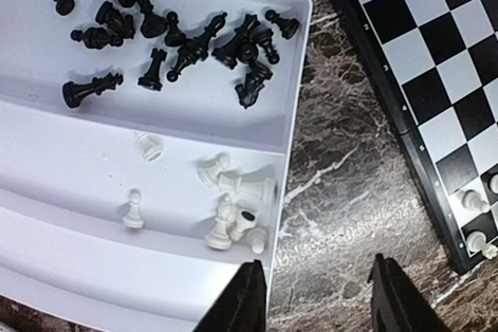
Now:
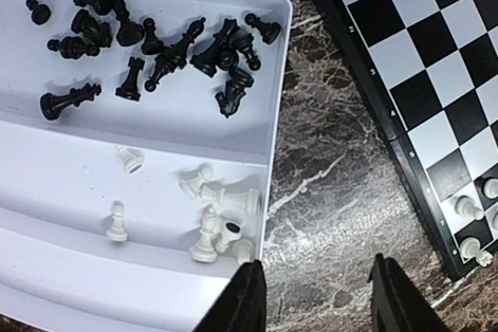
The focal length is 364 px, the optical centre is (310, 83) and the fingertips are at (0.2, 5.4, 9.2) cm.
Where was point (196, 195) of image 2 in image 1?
[213, 183]
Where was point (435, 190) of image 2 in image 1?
[443, 184]
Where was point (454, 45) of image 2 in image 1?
[463, 45]
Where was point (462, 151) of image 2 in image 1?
[470, 147]
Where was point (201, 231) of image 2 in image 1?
[217, 218]
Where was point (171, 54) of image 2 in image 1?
[194, 46]
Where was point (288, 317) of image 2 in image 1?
[297, 307]
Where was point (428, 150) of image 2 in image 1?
[437, 145]
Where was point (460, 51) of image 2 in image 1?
[469, 50]
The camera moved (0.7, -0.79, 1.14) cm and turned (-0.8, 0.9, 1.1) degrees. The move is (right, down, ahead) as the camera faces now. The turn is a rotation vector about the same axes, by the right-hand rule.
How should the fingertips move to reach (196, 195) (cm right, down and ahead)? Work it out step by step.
In image 1: (213, 183)
Lens distortion: too large to triangulate
Depth by eye ≈ 22.7 cm
Right of the camera ≈ -7.6 cm
Down from the camera ≈ 7.4 cm
From the fingertips = (right, down, depth) − fingertips = (-7.6, 7.4, 22.7) − (0.2, 5.4, 9.2) = (-7.8, 2.0, 13.5) cm
Is that point where the fingertips would close? no
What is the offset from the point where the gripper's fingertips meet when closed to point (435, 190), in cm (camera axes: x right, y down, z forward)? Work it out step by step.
In image 1: (443, 184)
Lens distortion: too large to triangulate
Depth by eye ≈ 24.8 cm
Right of the camera ≈ 9.1 cm
Down from the camera ≈ 7.8 cm
From the fingertips = (right, down, depth) − fingertips = (9.1, 7.8, 24.8) − (0.2, 5.4, 9.2) = (8.9, 2.4, 15.6) cm
Is that point where the fingertips would close? no
